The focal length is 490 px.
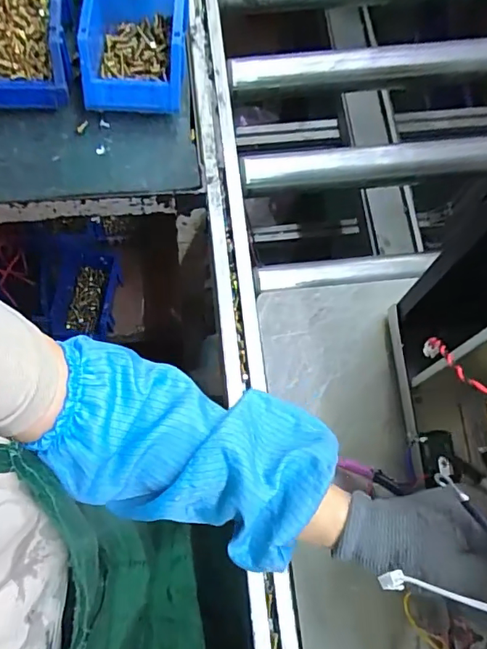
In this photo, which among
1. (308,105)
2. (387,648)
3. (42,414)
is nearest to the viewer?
(42,414)

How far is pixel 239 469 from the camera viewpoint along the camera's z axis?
316mm

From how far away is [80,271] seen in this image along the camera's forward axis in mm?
926

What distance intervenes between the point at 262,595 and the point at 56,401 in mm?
288

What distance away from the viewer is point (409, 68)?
736 mm

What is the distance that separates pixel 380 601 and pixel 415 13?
853 millimetres

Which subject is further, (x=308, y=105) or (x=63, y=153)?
(x=308, y=105)

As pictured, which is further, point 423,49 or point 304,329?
point 423,49

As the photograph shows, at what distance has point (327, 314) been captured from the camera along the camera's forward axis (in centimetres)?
54.6

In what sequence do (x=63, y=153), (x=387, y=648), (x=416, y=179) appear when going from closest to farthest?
(x=387, y=648)
(x=63, y=153)
(x=416, y=179)

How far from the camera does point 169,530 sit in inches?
23.06

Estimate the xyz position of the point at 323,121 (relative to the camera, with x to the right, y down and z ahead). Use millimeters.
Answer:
(145, -376, 1007)

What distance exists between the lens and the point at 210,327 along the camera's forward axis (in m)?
0.98

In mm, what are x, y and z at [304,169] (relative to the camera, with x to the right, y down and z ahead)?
(72, -187, 648)

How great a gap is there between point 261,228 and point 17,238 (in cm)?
60.6

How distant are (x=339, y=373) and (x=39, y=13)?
0.51m

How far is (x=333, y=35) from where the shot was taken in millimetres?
883

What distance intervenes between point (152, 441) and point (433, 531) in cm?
19.1

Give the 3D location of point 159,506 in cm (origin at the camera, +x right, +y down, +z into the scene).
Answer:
(-6.0, 13.1, 33.1)

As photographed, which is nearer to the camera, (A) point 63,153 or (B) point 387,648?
(B) point 387,648

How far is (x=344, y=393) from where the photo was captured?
20.23 inches

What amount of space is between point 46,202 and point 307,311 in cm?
30.9

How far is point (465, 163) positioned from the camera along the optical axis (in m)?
0.67
